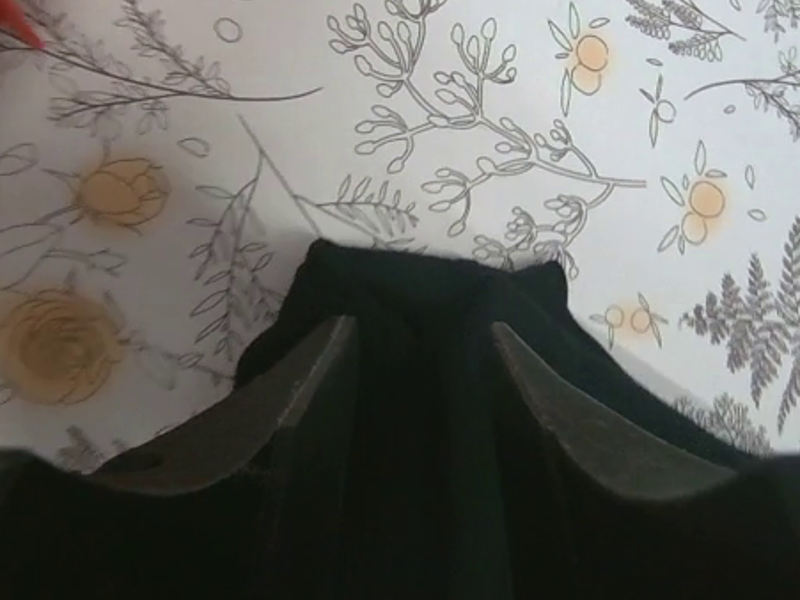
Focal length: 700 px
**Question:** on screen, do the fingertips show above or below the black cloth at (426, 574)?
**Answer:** above

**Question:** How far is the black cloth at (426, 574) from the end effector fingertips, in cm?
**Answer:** 7.5

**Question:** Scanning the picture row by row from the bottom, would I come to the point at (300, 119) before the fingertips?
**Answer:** no

